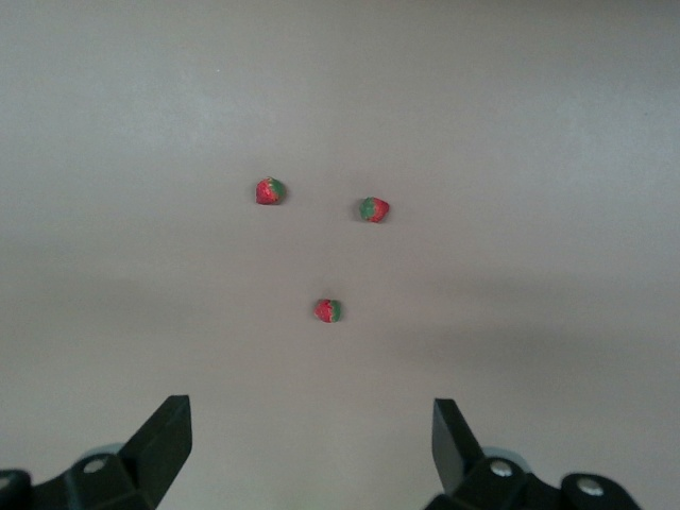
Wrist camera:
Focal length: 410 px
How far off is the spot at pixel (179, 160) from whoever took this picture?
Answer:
That's 53.4 cm.
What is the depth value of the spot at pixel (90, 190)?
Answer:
The camera is 54.4 cm from the spot at pixel (90, 190).
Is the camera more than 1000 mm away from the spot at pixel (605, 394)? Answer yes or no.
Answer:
no
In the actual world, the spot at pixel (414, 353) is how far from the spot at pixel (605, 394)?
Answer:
Somewhere around 28.1 cm.
